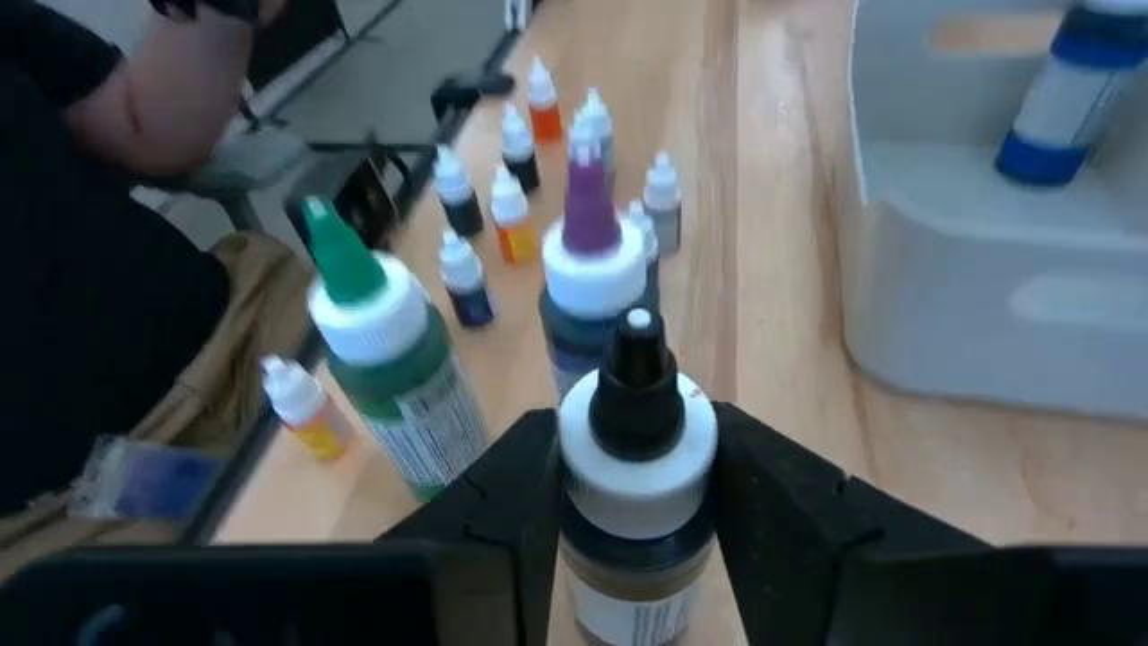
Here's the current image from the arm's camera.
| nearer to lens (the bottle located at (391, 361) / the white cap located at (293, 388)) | bottle |
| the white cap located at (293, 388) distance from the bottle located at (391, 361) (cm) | 7.5 |
